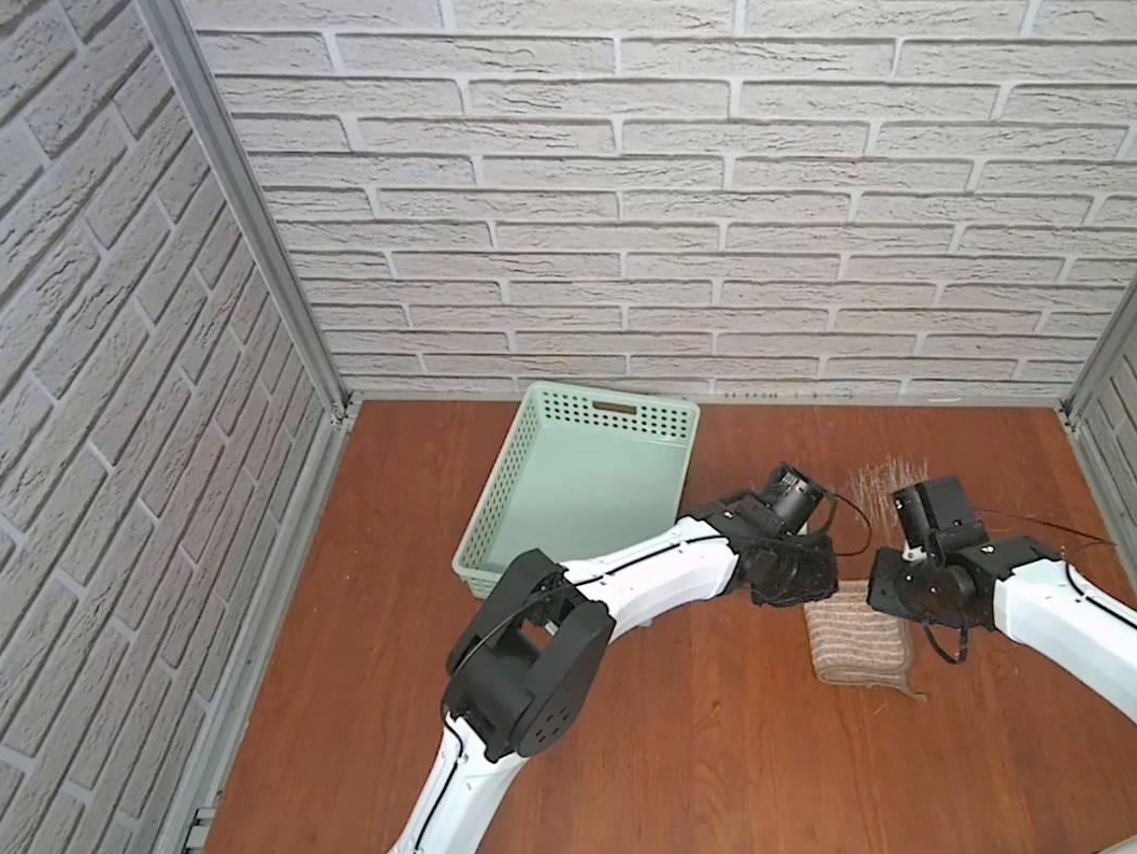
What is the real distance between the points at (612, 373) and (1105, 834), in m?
0.875
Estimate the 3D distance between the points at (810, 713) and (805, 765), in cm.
6.1
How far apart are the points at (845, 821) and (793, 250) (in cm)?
71.7
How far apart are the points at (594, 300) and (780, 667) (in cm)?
57.3
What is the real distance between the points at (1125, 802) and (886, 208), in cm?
75.7
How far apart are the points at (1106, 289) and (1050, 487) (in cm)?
29.1
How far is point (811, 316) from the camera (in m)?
1.151
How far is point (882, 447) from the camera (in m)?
1.177
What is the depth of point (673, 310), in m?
1.141
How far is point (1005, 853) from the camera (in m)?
0.821
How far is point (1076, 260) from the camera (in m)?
1.075
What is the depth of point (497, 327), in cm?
116.9
